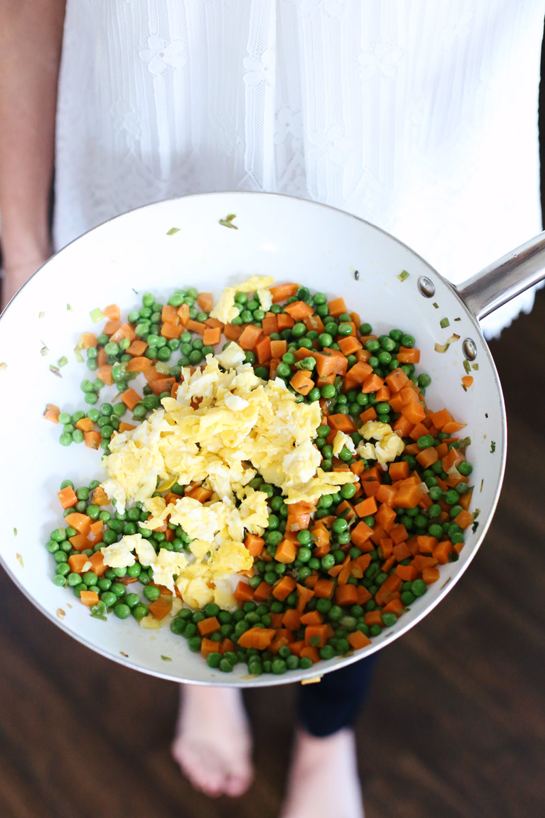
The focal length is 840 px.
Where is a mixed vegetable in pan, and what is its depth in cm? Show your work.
Position in the image: (257, 476)
Endpoints: (45, 414), (473, 522)
Size in pixels = √((473 − 45)² + (522 − 414)²) = 441 px
Physical size ≈ 25.4 cm
Depth = focal length × physical size ÷ size in pixels = 840 × 25.4 ÷ 441 = 48.4 cm
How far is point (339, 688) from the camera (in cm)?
52.1
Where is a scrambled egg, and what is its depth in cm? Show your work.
Position in the image: (219, 461)
Endpoints: (160, 583), (270, 279)
Size in pixels = √((270 − 160)² + (583 − 279)²) = 323 px
Physical size ≈ 18.6 cm
Depth = focal length × physical size ÷ size in pixels = 840 × 18.6 ÷ 323 = 48.4 cm
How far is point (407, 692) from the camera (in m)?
0.532
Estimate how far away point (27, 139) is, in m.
0.570
